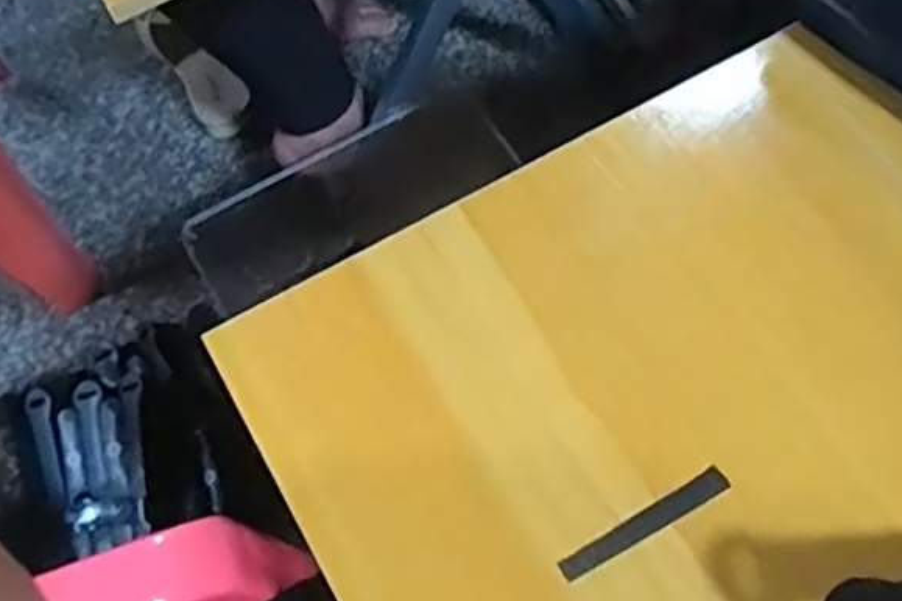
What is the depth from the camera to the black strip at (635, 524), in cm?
34.7
